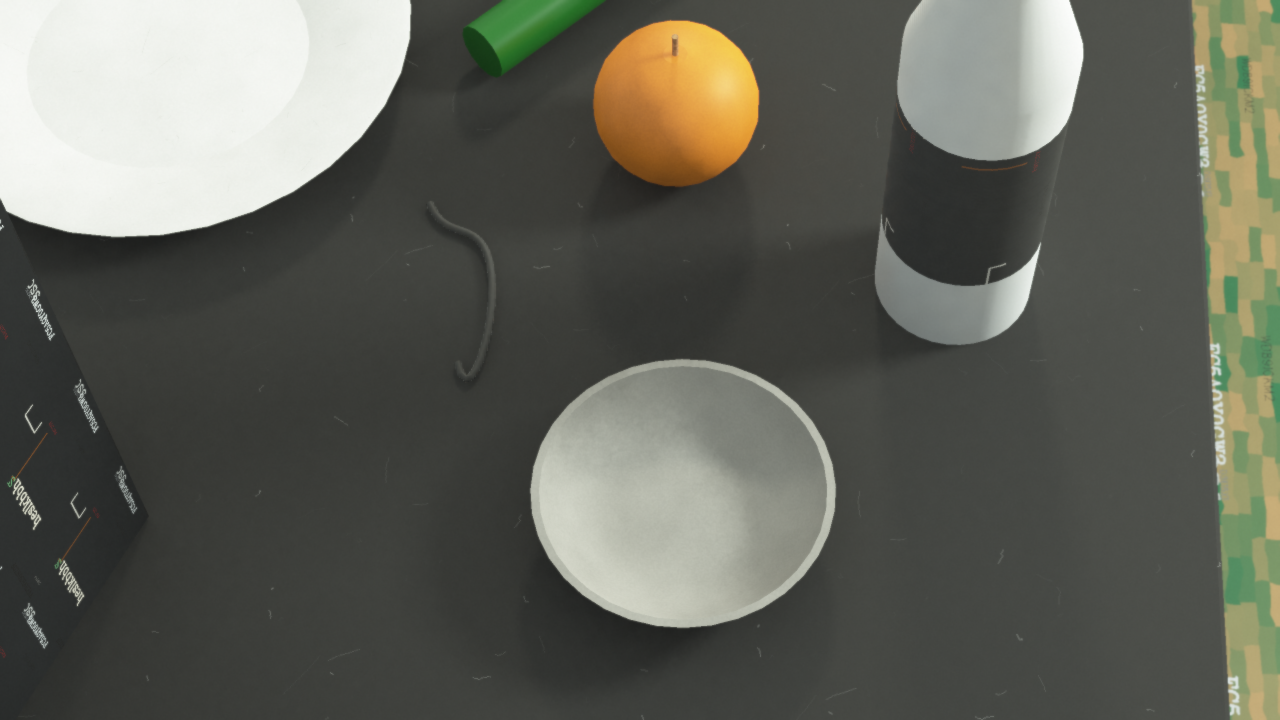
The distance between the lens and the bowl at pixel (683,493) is 30.7 inches.
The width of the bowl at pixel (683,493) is 4.2 inches.
